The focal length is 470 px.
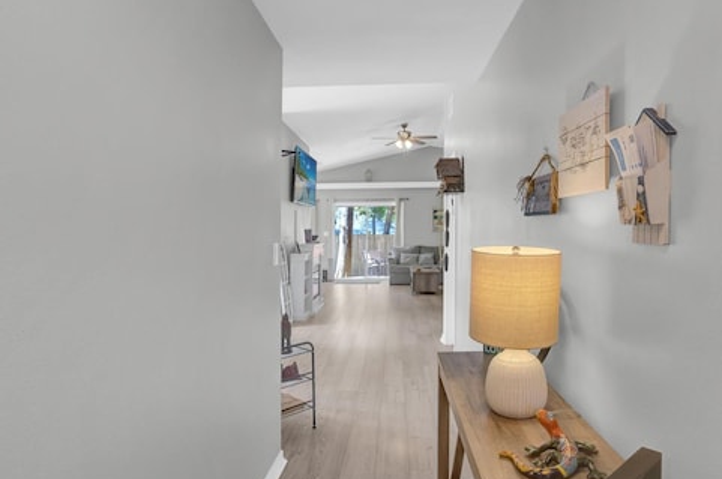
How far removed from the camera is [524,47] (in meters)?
2.16

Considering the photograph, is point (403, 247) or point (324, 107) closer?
point (324, 107)

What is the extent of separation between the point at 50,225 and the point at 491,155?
2.60m

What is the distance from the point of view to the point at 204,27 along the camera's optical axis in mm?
1644

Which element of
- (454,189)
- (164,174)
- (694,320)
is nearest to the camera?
(694,320)

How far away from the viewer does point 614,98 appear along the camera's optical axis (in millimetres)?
1250

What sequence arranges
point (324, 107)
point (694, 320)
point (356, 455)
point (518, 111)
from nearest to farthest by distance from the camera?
point (694, 320)
point (518, 111)
point (356, 455)
point (324, 107)

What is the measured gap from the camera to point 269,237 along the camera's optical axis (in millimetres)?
2586

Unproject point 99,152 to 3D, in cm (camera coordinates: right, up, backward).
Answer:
(-58, 19, -106)

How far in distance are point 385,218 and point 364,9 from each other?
30.8ft

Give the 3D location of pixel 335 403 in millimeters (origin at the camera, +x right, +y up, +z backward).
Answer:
(-189, -1228, -3644)

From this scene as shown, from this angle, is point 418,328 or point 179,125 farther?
point 418,328

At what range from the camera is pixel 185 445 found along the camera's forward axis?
61.1 inches

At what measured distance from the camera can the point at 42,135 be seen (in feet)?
2.86

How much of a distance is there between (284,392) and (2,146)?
339 centimetres

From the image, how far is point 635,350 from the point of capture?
1.17 meters

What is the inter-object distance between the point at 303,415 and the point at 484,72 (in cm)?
272

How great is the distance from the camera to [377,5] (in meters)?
2.23

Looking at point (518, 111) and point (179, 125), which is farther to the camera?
point (518, 111)

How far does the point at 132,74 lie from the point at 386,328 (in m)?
5.26

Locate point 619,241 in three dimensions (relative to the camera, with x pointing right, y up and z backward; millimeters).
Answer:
(690, -3, -1249)

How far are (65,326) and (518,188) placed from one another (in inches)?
72.0

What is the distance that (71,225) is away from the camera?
0.96 metres
